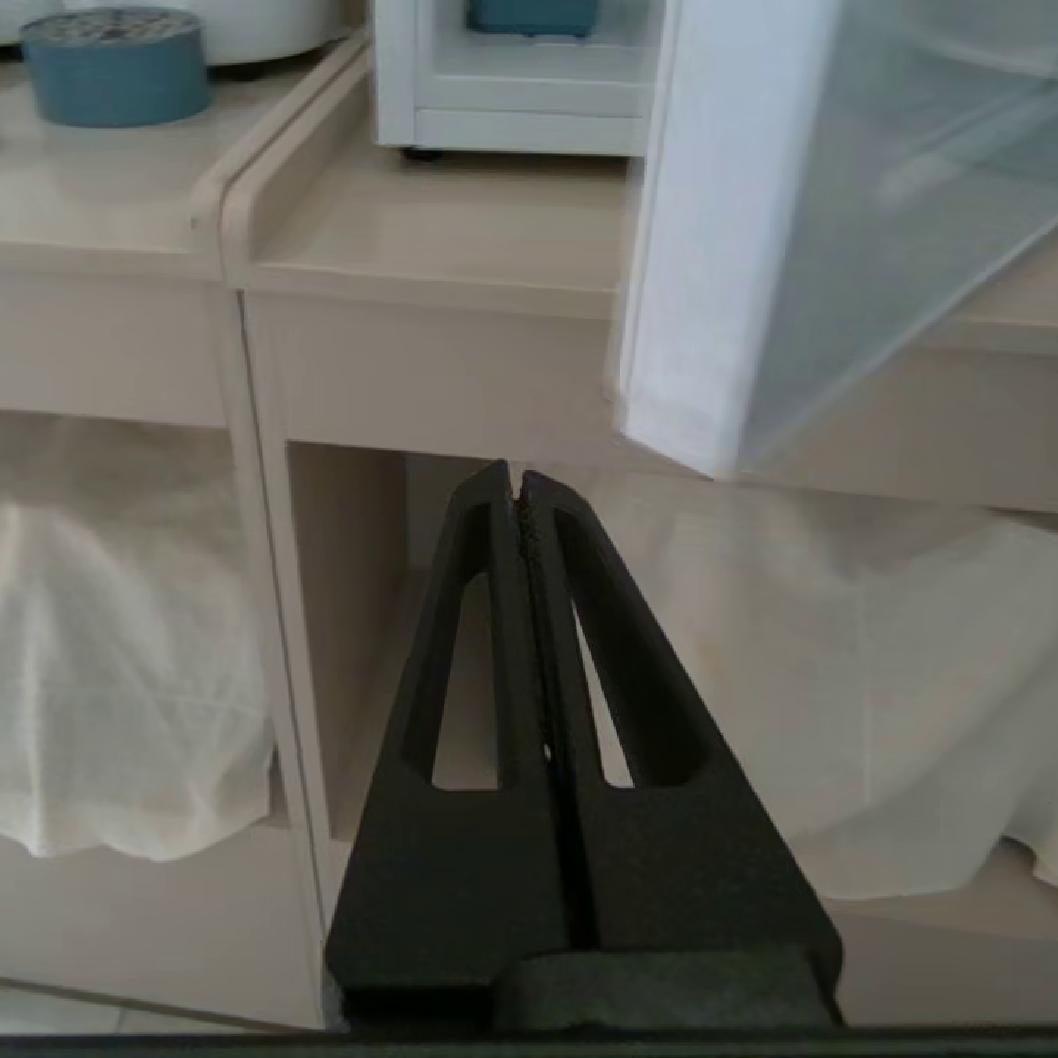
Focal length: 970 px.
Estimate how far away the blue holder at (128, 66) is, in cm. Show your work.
Real span ≈ 11.2 cm
Edges: (31, 77), (203, 58)
Apparent span = √((203 − 31)² + (77 − 58)²) = 173 px
Depth = focal length × real span / apparent span = 970 × 11.2 / 173 = 62.8 cm
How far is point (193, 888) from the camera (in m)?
0.86
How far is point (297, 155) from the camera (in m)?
0.52
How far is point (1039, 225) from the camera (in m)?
0.48
